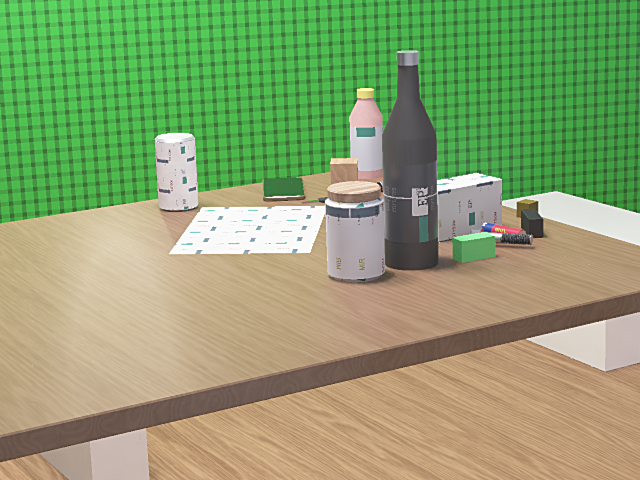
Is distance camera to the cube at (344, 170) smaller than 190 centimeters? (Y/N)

N.

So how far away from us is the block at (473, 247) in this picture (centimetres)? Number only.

218

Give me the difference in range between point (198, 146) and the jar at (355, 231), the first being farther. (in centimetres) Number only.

269

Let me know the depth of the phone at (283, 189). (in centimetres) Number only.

264

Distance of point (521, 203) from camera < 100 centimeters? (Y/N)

N.

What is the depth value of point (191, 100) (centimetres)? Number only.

472

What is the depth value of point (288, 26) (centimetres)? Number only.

475

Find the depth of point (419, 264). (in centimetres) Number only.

214

